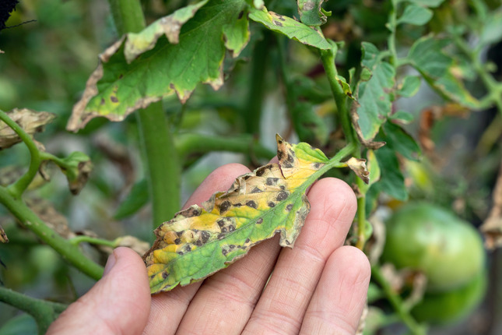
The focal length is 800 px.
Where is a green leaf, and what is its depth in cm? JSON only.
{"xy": [236, 220], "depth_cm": 31.6}
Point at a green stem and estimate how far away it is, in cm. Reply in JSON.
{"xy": [160, 163], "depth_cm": 37.4}
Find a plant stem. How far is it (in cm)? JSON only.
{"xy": [220, 145], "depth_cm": 40.6}
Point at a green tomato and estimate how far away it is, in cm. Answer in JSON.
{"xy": [434, 245], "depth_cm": 48.6}
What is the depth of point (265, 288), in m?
0.341
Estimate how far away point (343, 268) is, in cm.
32.8
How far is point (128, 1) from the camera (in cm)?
34.7
